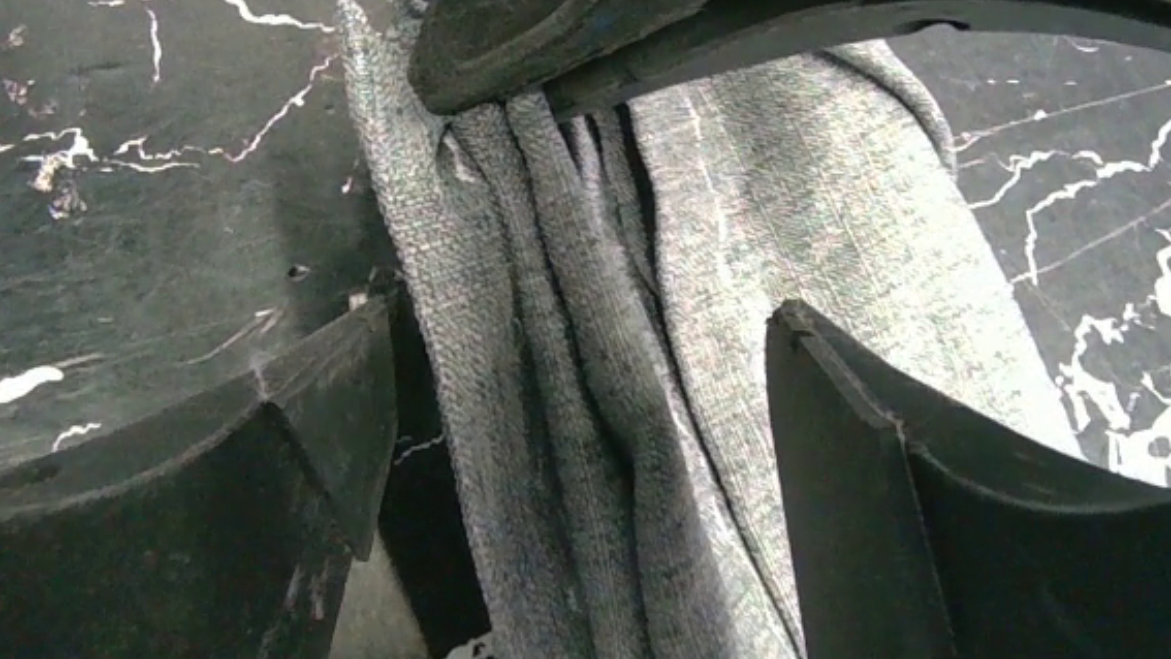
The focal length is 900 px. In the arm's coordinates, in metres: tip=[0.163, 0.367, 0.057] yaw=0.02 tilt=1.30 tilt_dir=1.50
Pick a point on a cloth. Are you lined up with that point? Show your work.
Cloth: at (635, 399)
Going straight down, the gripper lands at: (580, 317)
Offset right in the image ≈ 0.009 m
Offset up in the image ≈ -0.013 m
Image right, in the arm's axes = (cos(yaw), sin(yaw)) = (cos(0.02), sin(0.02)) = (1.000, 0.020)
Image up, in the arm's axes = (-sin(yaw), cos(yaw)) = (-0.020, 1.000)
Move = offset right · image right + offset up · image up = 0.009 · (1.000, 0.020) + (-0.013) · (-0.020, 1.000) = (0.009, -0.013) m
Goal = tip + move = (0.163, 0.367) + (0.009, -0.013) = (0.172, 0.354) m
Length of the move = √(0.009² + (-0.013)²) = 0.016 m
Lined up (within 0.02 m)? 0.016 < 0.02, so yes
